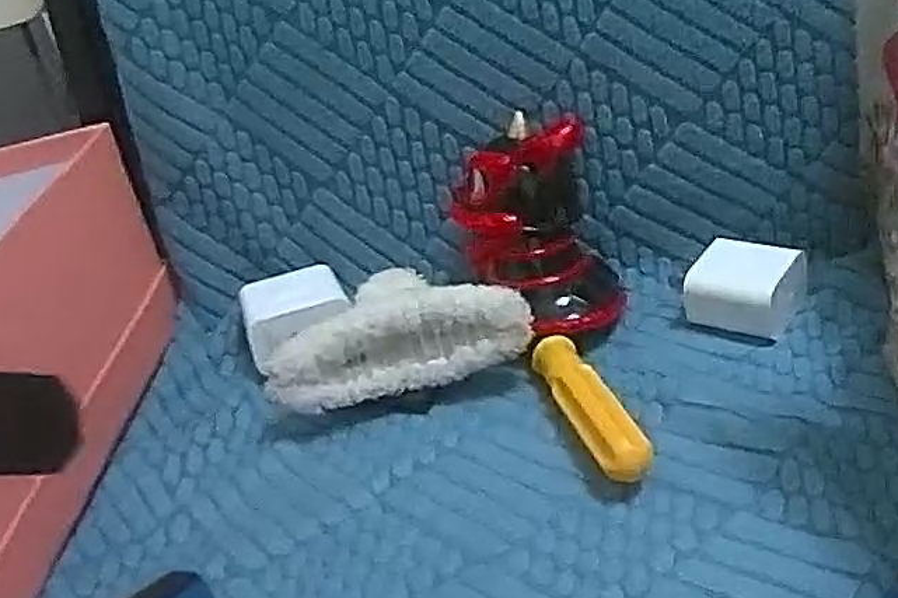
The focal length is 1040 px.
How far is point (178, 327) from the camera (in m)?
0.529
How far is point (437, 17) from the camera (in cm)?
45.3
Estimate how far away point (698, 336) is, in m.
0.457
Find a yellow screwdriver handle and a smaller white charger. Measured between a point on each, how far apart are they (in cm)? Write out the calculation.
Yellow screwdriver handle: at (600, 419), depth ≈ 39.3 cm
Smaller white charger: at (740, 286), depth ≈ 44.1 cm
Difference across the image ≈ 8.2 cm
Depth difference = 44.1 - 39.3 = 4.8 cm
Total distance = √(difference across the image² + depth difference²) = √(8.2² + 4.8²) = 9.5 cm
